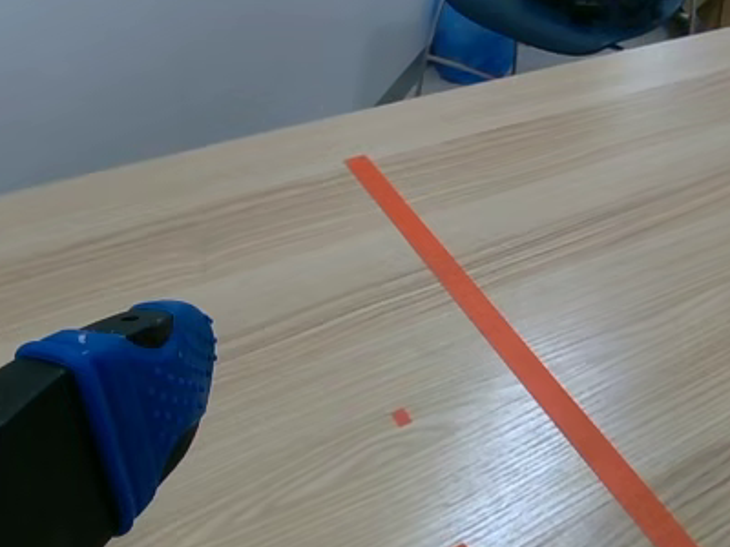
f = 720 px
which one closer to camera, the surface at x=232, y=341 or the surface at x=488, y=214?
Pretty sure it's the surface at x=232, y=341.
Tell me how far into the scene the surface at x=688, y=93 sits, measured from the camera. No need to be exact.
Somewhere near 66 cm.
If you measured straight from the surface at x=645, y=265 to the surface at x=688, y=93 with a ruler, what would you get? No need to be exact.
27 cm
